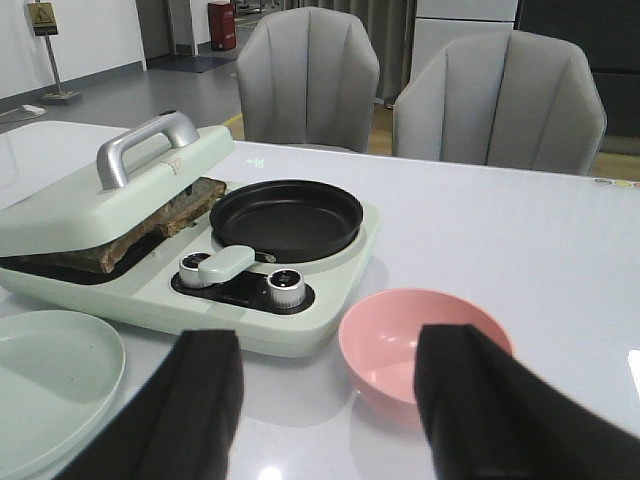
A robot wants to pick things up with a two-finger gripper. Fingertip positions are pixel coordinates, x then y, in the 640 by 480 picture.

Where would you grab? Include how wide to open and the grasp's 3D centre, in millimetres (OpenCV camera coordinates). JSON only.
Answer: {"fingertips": [[256, 298], [313, 289]], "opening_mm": 50, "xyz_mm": [-27, 56, 424]}

